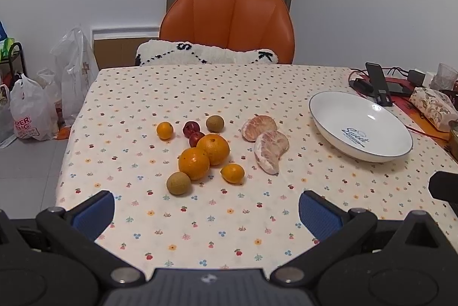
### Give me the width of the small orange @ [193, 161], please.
around 3.8 centimeters

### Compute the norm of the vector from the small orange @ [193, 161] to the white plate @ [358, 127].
around 33.9 centimeters

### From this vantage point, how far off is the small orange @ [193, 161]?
around 33.2 centimeters

